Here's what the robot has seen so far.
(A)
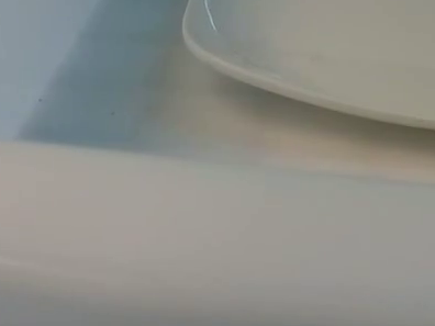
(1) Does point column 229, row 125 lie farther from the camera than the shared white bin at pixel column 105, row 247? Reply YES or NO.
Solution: YES
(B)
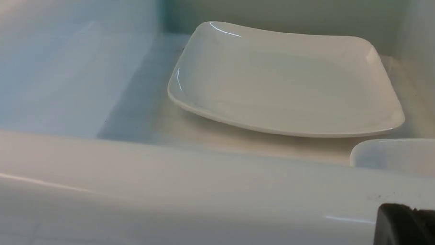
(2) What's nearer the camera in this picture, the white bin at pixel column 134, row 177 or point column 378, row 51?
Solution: the white bin at pixel column 134, row 177
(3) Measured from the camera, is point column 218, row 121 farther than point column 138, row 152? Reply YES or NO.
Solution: YES
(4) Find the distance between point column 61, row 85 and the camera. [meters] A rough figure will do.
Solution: approximately 0.32 m
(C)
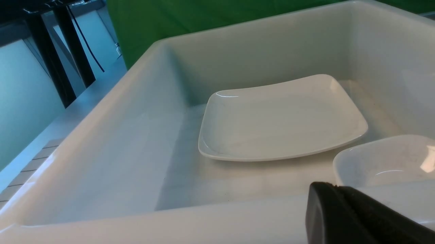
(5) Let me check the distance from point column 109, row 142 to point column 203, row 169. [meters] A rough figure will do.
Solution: approximately 0.14 m
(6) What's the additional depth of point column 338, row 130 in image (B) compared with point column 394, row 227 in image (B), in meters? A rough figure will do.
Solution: approximately 0.30 m
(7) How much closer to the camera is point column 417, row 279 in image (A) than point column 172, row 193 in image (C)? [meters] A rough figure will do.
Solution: 0.27 m
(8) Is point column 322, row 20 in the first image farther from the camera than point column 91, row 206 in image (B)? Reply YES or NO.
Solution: YES
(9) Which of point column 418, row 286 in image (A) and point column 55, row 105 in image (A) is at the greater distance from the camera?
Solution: point column 55, row 105 in image (A)
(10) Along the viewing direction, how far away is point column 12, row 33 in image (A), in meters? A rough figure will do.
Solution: approximately 0.38 m
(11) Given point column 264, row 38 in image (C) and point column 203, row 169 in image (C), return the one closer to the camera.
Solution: point column 203, row 169 in image (C)
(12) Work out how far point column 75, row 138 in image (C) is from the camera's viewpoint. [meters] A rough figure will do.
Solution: approximately 0.28 m
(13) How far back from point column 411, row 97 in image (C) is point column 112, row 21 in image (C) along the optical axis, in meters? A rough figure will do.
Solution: approximately 0.21 m
